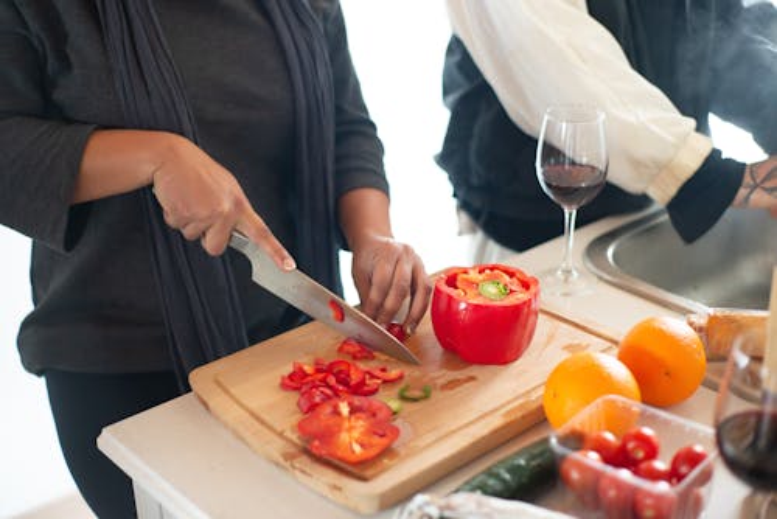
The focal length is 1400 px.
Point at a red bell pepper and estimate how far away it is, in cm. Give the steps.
Pixel: (485, 313)
Endpoints: (432, 311), (536, 313)
Size in pixels = sqrt((536 - 432)**2 + (313 - 311)**2) = 104 px
Actual size ~ 9.2 cm
Distance = focal length * actual size / size in pixels = 1400 * 9.2 / 104 = 123.8 cm
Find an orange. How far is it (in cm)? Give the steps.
Pixel: (585, 384)
Endpoints: (543, 400), (628, 369)
Size in pixels = sqrt((628 - 543)**2 + (400 - 369)**2) = 90 px
Actual size ~ 7.3 cm
Distance = focal length * actual size / size in pixels = 1400 * 7.3 / 90 = 113.6 cm
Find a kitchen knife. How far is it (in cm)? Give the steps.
Pixel: (319, 302)
Endpoints: (230, 244), (420, 362)
Size in pixels = sqrt((420 - 230)**2 + (362 - 244)**2) = 224 px
Actual size ~ 20.0 cm
Distance = focal length * actual size / size in pixels = 1400 * 20.0 / 224 = 125.0 cm
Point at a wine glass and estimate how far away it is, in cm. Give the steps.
Pixel: (571, 181)
Endpoints: (564, 294), (574, 106)
Size in pixels = sqrt((574 - 564)**2 + (294 - 106)**2) = 188 px
Actual size ~ 18.2 cm
Distance = focal length * actual size / size in pixels = 1400 * 18.2 / 188 = 135.5 cm
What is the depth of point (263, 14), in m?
1.382
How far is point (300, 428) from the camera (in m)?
1.142
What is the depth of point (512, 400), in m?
1.194
